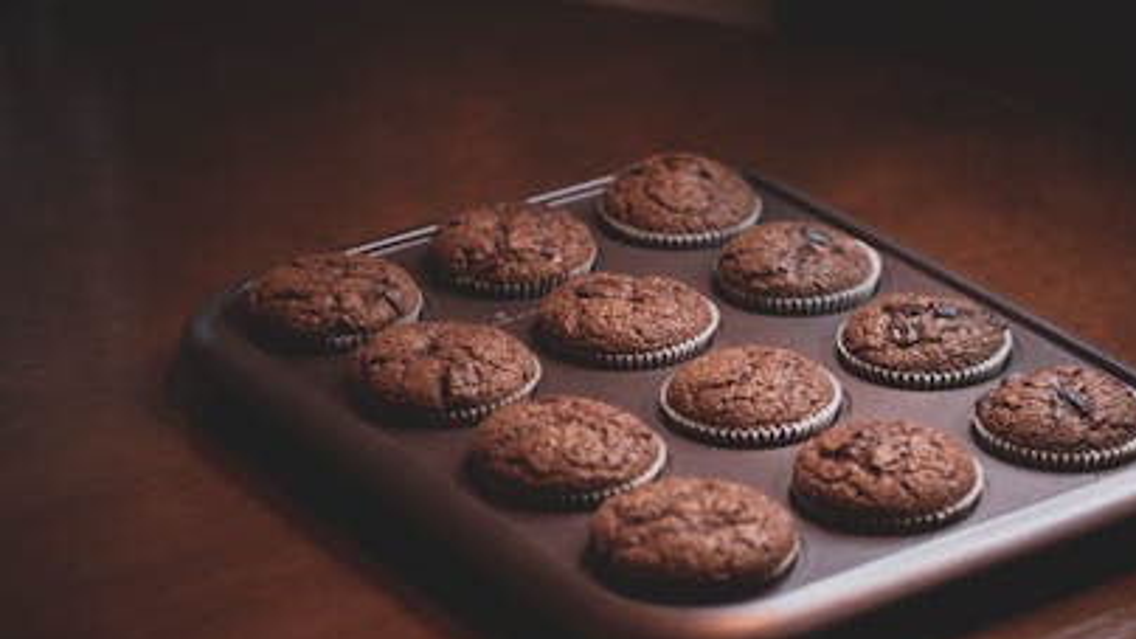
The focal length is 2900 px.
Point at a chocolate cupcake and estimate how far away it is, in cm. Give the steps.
Pixel: (693, 539)
Endpoints: (591, 536), (799, 541)
Size in the image = sqrt((799 - 591)**2 + (541 - 536)**2) = 208 px
Real size ~ 7.2 cm
Depth = focal length * real size / size in the image = 2900 * 7.2 / 208 = 100.4 cm
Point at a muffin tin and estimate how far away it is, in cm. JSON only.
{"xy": [825, 555], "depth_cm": 101.8}
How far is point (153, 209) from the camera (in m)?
1.342
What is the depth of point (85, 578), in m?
1.054
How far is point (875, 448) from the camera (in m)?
1.051
